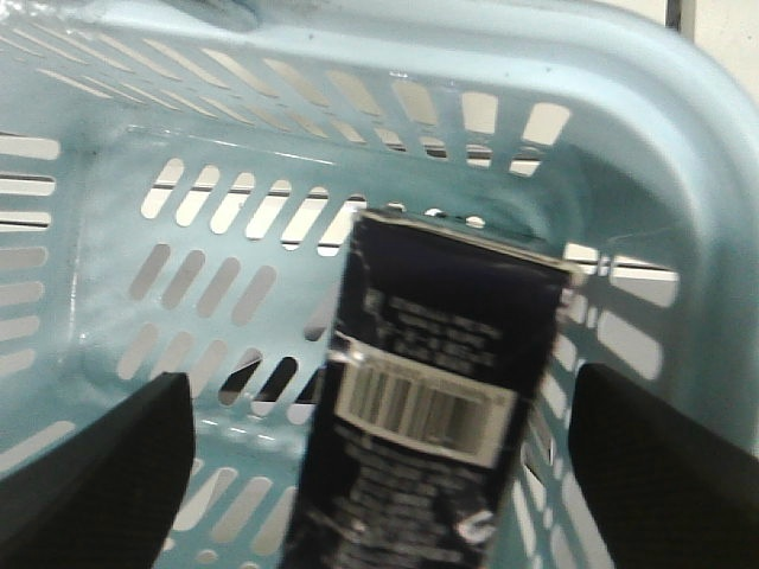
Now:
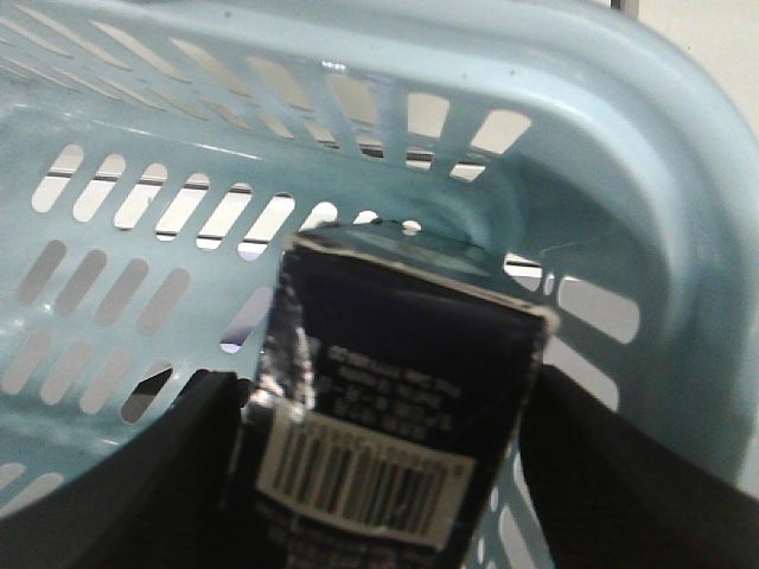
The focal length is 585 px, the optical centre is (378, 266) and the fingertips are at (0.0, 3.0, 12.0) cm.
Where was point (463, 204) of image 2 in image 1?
[523, 199]
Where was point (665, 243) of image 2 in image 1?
[692, 209]
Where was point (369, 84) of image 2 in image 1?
[428, 88]
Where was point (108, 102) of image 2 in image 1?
[205, 119]
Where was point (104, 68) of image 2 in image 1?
[207, 88]
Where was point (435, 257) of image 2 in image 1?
[487, 235]
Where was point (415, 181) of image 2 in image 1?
[477, 179]
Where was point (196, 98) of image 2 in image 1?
[281, 111]
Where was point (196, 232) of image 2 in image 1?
[280, 234]
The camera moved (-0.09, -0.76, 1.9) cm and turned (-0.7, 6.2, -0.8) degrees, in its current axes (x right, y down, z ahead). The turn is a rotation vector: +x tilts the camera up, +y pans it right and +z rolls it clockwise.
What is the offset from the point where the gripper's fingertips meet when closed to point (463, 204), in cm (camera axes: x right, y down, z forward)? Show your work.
Same point in image 1: (523, 199)
Lens distortion: small
Corrected for the turn = (523, 199) rotated by (0.7, -6.2, 0.8) degrees = (458, 195)
Disparity in y = 195 − 204 = -9 px, too small to triangulate
Depth by eye ≈ 21.7 cm
Right of the camera = (x − centre x) × depth ÷ focal length = (463 − 378) × 21.7 ÷ 585 = 3.2 cm
Down from the camera = (y − centre y) × depth ÷ focal length = (204 − 266) × 21.7 ÷ 585 = -2.3 cm
Offset = (right, down, depth) − fingertips = (3.2, -2.3, 21.7) − (0.0, 3.0, 12.0) = (3.2, -5.3, 9.7) cm
Would the fingertips close on that exact spot? no
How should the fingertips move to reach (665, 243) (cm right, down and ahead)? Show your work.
Same point in image 1: (692, 209)
Lens distortion: small
Corrected for the turn = (692, 209) rotated by (0.7, -6.2, 0.8) degrees = (616, 209)
Disparity in x = 616 − 665 = -49 px
Pixels from centre = 616 − 378 = 238 px
Depth = (focal length × move right − pixels from centre × move ahead) ÷ disparity = (585 × (-0.09) − 238 × 1.9) ÷ (-49) = (-52.65 − 452.2) ÷ (-49) = -504.85 ÷ (-49) = 10.3 cm
Right of the camera = (x − centre x) × depth ÷ focal length = (665 − 378) × 10.3 ÷ 585 = 5.1 cm
Down from the camera = (y − centre y) × depth ÷ focal length = (243 − 266) × 10.3 ÷ 585 = -0.4 cm
Offset = (right, down, depth) − fingertips = (5.1, -0.4, 10.3) − (0.0, 3.0, 12.0) = (5.1, -3.4, -1.7) cm
Would the fingertips close on that exact spot? no
